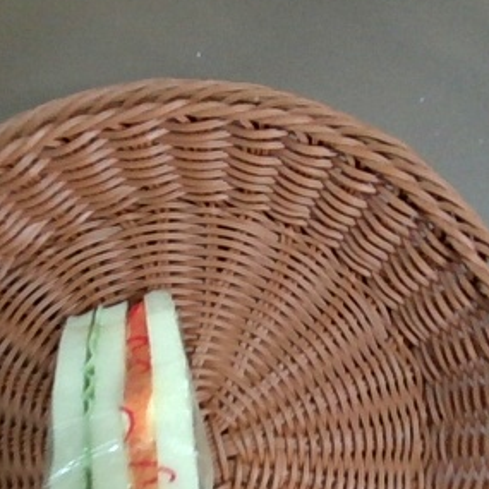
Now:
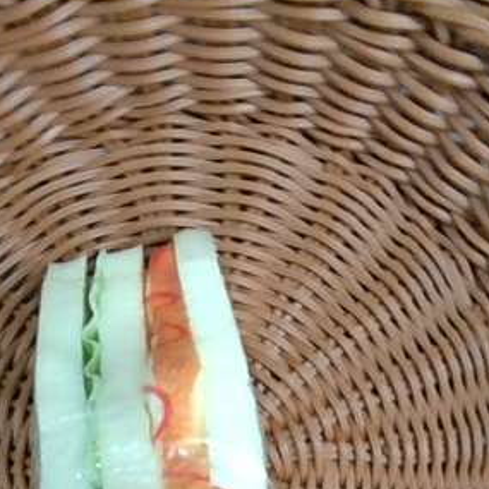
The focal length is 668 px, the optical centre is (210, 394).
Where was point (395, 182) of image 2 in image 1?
[331, 248]
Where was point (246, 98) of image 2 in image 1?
[222, 191]
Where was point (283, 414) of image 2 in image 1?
[247, 416]
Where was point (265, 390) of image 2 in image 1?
[233, 399]
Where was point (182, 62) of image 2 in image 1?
[176, 170]
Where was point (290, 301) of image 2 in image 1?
[252, 336]
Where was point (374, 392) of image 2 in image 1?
[312, 400]
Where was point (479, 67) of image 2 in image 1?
[377, 181]
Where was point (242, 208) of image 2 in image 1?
[219, 269]
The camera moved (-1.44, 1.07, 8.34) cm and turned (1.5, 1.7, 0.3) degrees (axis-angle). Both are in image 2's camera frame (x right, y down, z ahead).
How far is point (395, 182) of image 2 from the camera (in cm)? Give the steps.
Match in image 1: (331, 248)
Lens distortion: small
Corrected for the turn = (331, 248) rotated by (-1.5, -1.7, -0.3) degrees = (309, 266)
Parallax in x = 309 − 395 = -86 px
Pixels from centre = 309 − 210 = 99 px
Depth = (focal length × move right − pixels from centre × move ahead) ÷ parallax = (668 × (-1.44) − 99 × 8.34) ÷ (-86) = (-961.92 − 825.66) ÷ (-86) = -1787.58 ÷ (-86) = 20.8 cm
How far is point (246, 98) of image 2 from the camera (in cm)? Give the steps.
Match in image 1: (222, 191)
Lens distortion: small
Corrected for the turn = (222, 191) rotated by (-1.5, -1.7, -0.3) degrees = (201, 210)
Parallax in y = 210 − 98 = 112 px
Pixels from centre = 210 − 394 = -184 px
Depth = (focal length × move down − pixels from centre × move ahead) ÷ parallax = (668 × 1.07 − (-184) × 8.34) ÷ 112 = (714.76 − (-1534.56)) ÷ 112 = 2249.32 ÷ 112 = 20.1 cm
